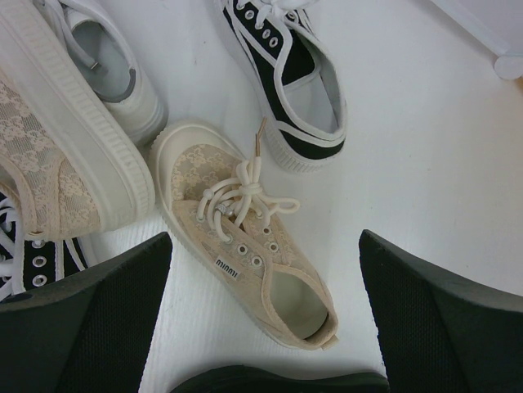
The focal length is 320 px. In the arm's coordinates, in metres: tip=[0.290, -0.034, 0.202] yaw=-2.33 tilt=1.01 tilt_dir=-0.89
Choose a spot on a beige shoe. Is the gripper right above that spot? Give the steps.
Beige shoe: at (216, 209)
Spot straight below the gripper: (234, 237)
Error right in the picture ≈ -0.015 m
Error up in the picture ≈ 0.023 m
Picture right, in the arm's axes = (cos(yaw), sin(yaw)) = (cos(-2.33), sin(-2.33)) = (-0.688, -0.725)
Picture up, in the arm's axes = (-sin(yaw), cos(yaw)) = (0.725, -0.688)
Move = error right × picture right + error up × picture up = -0.015 × (-0.688, -0.725) + 0.023 × (0.725, -0.688) = (0.027, -0.005) m
Goal = tip + move = (0.290, -0.034) + (0.027, -0.005) = (0.317, -0.039) m
Length of the move = √(0.027² + (-0.005)²) = 0.027 m
Lined up (within 0.02 m)? 0.027 ≥ 0.02, so no
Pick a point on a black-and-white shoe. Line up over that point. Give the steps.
Black-and-white shoe: at (267, 34)
Spot straight below the gripper: (234, 237)
Error right in the picture ≈ 0.025 m
Error up in the picture ≈ 0.174 m
Picture right, in the arm's axes = (cos(yaw), sin(yaw)) = (cos(-2.33), sin(-2.33)) = (-0.688, -0.725)
Picture up, in the arm's axes = (-sin(yaw), cos(yaw)) = (0.725, -0.688)
Move = error right × picture right + error up × picture up = 0.025 × (-0.688, -0.725) + 0.174 × (0.725, -0.688) = (0.109, -0.138) m
Goal = tip + move = (0.290, -0.034) + (0.109, -0.138) = (0.399, -0.172) m
Length of the move = √(0.109² + (-0.138)²) = 0.176 m
Already lined up (within 0.02 m)? 0.176 ≥ 0.02, so no
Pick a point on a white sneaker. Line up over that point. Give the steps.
White sneaker: at (100, 52)
Spot straight below the gripper: (234, 237)
Error right in the picture ≈ -0.121 m
Error up in the picture ≈ 0.167 m
Picture right, in the arm's axes = (cos(yaw), sin(yaw)) = (cos(-2.33), sin(-2.33)) = (-0.688, -0.725)
Picture up, in the arm's axes = (-sin(yaw), cos(yaw)) = (0.725, -0.688)
Move = error right × picture right + error up × picture up = -0.121 × (-0.688, -0.725) + 0.167 × (0.725, -0.688) = (0.204, -0.027) m
Goal = tip + move = (0.290, -0.034) + (0.204, -0.027) = (0.494, -0.061) m
Length of the move = √(0.204² + (-0.027)²) = 0.206 m
Already lined up (within 0.02 m)? 0.206 ≥ 0.02, so no
